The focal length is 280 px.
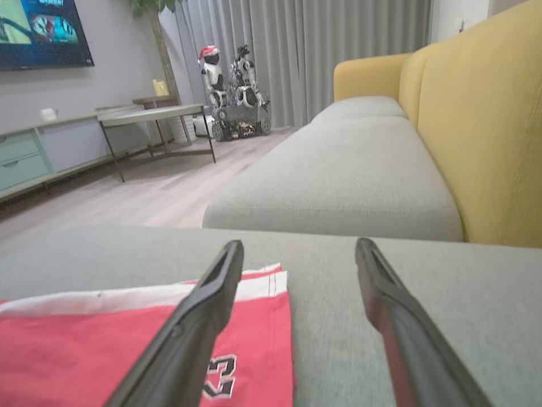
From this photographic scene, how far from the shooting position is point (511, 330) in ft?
0.62

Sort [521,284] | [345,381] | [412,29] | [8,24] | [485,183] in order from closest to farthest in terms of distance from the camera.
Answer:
1. [345,381]
2. [521,284]
3. [485,183]
4. [8,24]
5. [412,29]

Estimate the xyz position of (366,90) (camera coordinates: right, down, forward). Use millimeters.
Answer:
(899, -1056, 2619)

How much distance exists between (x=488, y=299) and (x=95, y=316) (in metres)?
0.35

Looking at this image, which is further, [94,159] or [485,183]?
[94,159]

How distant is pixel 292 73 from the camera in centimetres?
364.3

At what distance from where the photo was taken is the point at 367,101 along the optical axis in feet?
7.11

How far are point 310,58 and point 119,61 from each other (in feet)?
6.86

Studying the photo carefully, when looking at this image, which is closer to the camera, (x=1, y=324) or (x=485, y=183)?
(x=1, y=324)

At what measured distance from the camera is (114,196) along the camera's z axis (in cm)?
193.7

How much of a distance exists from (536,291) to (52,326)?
431 mm

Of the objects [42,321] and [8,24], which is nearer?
[42,321]

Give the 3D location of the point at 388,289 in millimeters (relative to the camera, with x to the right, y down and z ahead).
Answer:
(35, 26, 78)

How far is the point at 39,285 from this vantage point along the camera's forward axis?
36.0 centimetres

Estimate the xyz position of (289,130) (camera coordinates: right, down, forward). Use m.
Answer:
(0.245, -0.917, 3.605)

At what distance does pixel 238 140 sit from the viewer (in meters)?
3.37

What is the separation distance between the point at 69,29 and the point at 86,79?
385 millimetres

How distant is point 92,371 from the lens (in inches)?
7.53

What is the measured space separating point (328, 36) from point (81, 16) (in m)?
2.48

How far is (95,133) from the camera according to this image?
2384 mm

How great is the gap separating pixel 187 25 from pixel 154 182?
8.816 ft

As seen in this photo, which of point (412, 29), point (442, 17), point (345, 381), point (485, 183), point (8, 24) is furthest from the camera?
point (412, 29)

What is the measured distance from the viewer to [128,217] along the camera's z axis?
1559 millimetres
